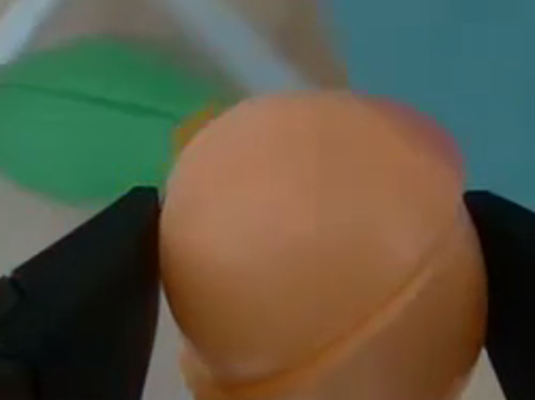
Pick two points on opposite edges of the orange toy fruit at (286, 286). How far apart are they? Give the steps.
Physical span ≈ 4.1 cm
Endpoints: (173, 312), (477, 244)
Apparent span = √((477 - 173)² + (312 - 244)²) = 312 px
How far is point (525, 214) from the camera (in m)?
0.093
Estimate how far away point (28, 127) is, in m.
0.220
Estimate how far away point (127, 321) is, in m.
0.084
